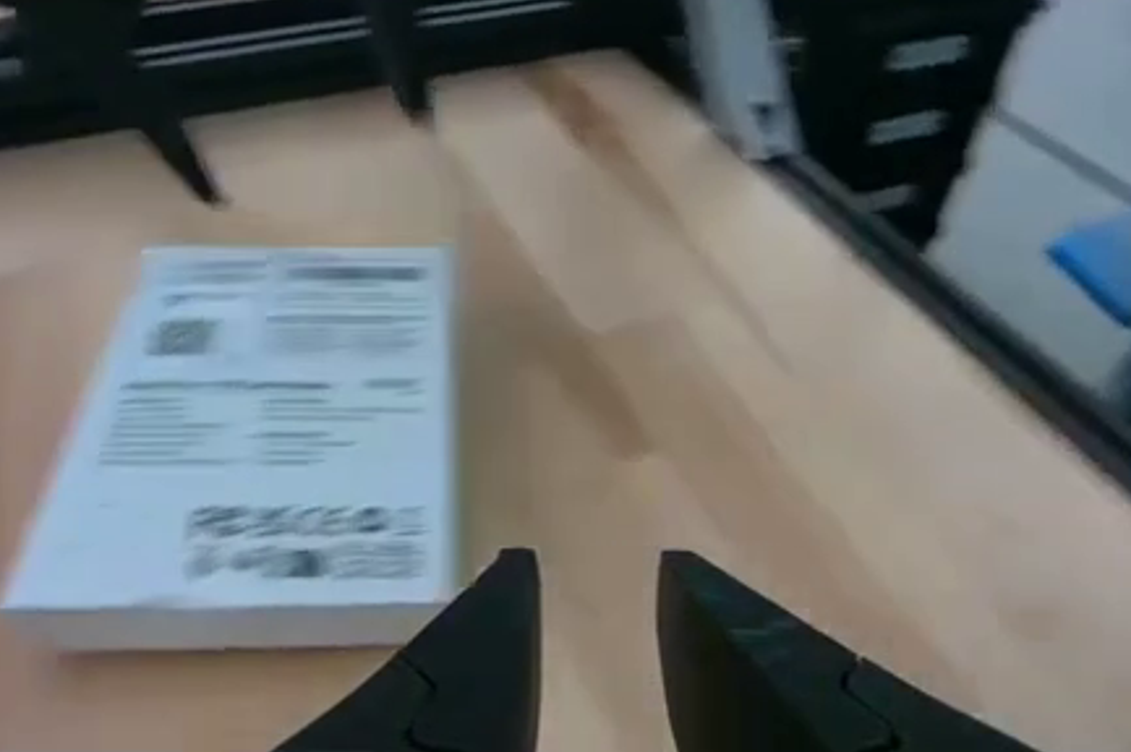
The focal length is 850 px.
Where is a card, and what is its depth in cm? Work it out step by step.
Position in the image: (259, 447)
Endpoints: (57, 451), (457, 441)
Size in pixels = sqrt((457 - 57)**2 + (451 - 441)**2) = 400 px
Real size ~ 8.7 cm
Depth = focal length * real size / size in pixels = 850 * 8.7 / 400 = 18.5 cm
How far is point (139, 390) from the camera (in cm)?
19.7
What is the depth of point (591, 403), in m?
0.227
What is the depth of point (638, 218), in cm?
28.9
